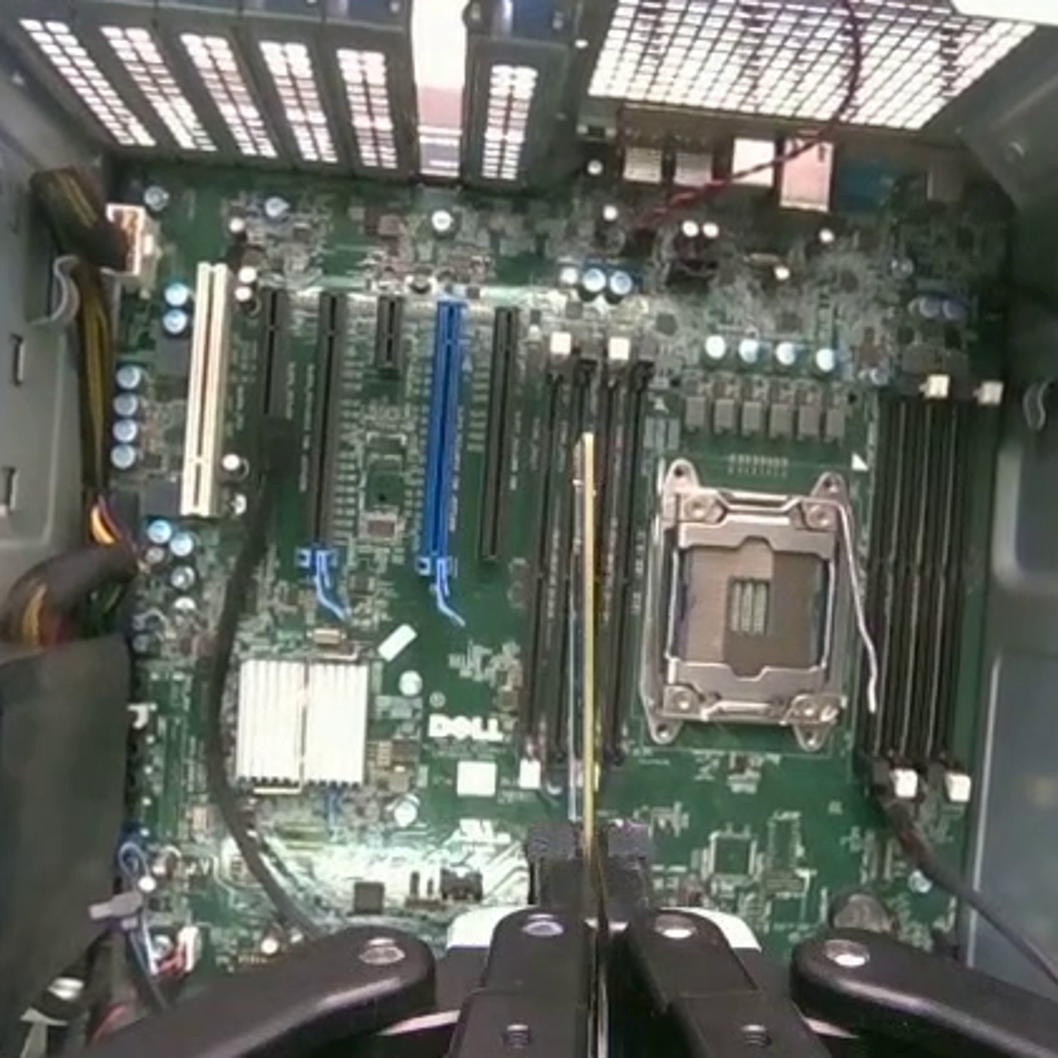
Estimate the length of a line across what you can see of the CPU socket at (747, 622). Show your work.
Physical span ≈ 8.3 cm
Endpoints: (742, 721), (754, 493)
Span in the image = √((754 − 742)² + (721 − 493)²) = 228 px
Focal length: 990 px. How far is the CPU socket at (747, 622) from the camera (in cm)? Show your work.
Distance = focal length × physical span / span in the image = 990 × 8.3 / 228 = 36.0 cm
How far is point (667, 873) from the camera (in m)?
0.363
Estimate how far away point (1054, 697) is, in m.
0.330
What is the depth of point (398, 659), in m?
0.356
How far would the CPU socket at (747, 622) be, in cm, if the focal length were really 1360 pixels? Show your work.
Distance = focal length × physical span / span in the image = 1360 × 8.3 / 228 = 49.5 cm
